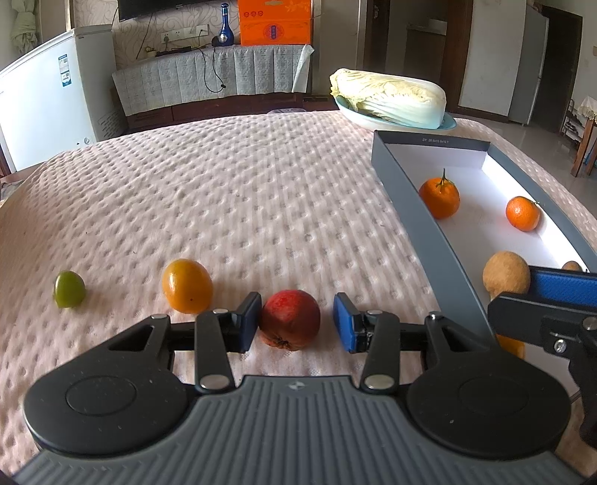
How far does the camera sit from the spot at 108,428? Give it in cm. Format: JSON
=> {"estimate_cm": 3.7}
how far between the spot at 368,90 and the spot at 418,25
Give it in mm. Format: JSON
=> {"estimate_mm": 3426}
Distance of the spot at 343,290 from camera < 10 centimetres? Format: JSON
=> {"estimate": false}
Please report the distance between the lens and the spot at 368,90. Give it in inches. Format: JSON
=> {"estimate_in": 15.5}
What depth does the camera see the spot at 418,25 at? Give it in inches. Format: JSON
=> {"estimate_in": 97.4}
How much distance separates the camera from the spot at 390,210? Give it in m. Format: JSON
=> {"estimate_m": 0.251}
